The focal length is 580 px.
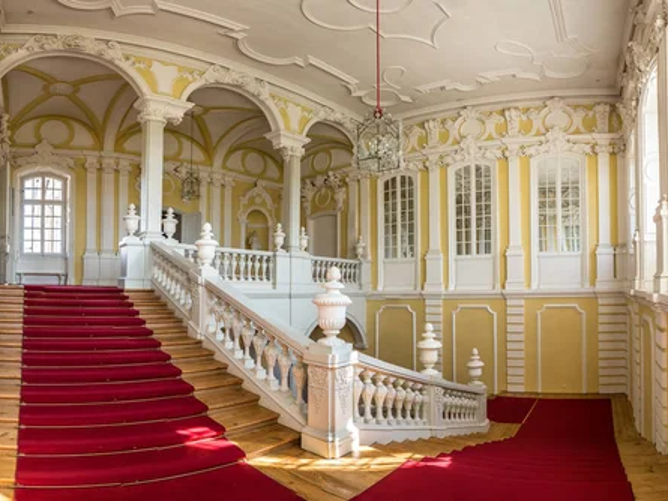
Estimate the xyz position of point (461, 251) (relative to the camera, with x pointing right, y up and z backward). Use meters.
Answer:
(2.73, -0.02, -12.69)

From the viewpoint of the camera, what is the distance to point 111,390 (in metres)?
5.30

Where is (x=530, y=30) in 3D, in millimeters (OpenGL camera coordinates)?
(3019, 3385, -9131)

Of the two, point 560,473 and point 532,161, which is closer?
point 560,473

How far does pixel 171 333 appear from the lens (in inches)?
277

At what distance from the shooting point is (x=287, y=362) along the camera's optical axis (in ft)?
18.2

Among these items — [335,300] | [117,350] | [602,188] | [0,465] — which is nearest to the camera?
[0,465]

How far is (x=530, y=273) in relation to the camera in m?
12.1

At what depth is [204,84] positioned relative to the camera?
10072mm

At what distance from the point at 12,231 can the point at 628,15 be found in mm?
12388

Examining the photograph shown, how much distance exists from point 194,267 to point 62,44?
14.4 ft

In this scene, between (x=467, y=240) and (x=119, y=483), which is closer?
(x=119, y=483)

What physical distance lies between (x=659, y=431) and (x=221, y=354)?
467 cm

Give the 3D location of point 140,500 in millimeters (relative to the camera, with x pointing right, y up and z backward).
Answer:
(-1241, -1601, -3686)

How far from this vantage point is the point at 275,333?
5.65m

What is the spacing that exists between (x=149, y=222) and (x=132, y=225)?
37 cm

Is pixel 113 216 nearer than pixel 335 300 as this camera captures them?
No

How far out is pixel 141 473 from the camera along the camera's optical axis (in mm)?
4048

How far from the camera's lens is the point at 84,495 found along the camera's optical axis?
3.69m

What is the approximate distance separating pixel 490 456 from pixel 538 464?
1.62 ft

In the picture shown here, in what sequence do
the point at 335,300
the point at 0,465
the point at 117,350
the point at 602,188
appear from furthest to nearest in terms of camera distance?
the point at 602,188
the point at 117,350
the point at 335,300
the point at 0,465

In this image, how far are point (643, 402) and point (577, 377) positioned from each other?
3883 millimetres

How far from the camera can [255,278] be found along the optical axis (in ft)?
33.4
